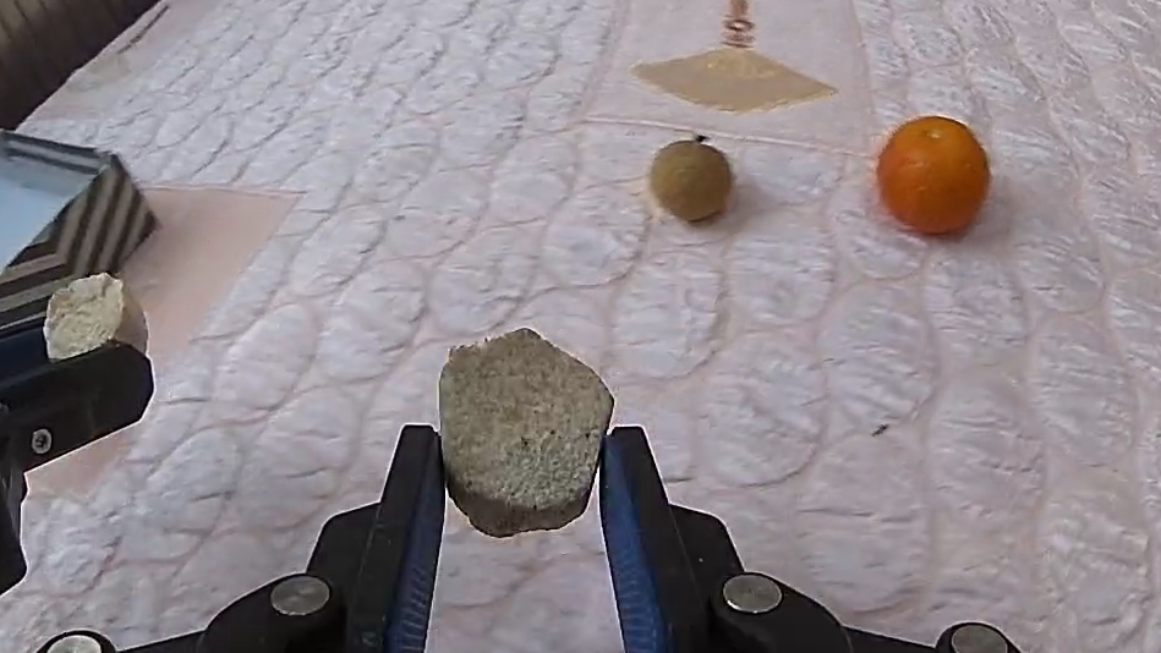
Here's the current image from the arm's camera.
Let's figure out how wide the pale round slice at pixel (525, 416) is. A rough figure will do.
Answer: Just about 3 centimeters.
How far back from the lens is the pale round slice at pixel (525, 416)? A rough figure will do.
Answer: Around 12 centimeters.
